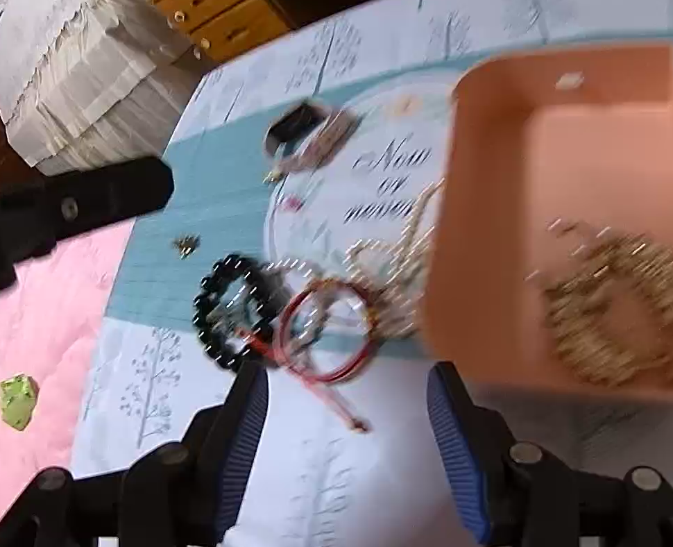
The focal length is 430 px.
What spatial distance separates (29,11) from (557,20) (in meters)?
1.873

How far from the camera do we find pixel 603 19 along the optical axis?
22.7 cm

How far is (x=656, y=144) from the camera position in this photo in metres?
0.179

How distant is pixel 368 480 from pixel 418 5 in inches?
15.68

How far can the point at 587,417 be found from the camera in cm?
15.7

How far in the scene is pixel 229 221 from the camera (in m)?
0.356

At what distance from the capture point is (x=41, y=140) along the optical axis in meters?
1.682

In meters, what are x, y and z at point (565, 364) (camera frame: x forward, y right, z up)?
(0.169, 0.103, -0.042)

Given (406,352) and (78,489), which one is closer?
(78,489)

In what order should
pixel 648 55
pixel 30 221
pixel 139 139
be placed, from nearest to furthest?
pixel 30 221 < pixel 648 55 < pixel 139 139

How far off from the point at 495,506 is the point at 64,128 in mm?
2042

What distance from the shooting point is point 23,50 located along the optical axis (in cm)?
129.9

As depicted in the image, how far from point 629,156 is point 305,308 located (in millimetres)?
216

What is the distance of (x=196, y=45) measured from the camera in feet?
3.941

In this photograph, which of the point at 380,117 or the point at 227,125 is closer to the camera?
the point at 380,117

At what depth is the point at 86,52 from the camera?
1115mm

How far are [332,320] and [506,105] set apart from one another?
0.169 meters

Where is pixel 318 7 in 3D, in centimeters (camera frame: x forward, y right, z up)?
(106.6, -5.8, 77.5)

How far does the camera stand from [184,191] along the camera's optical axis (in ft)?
1.394

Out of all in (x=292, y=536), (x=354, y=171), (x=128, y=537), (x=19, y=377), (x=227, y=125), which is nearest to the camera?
(x=128, y=537)

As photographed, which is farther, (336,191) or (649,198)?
(336,191)

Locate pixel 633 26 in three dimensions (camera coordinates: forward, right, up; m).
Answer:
(0.211, 0.213, 0.176)

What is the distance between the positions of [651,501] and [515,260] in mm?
163
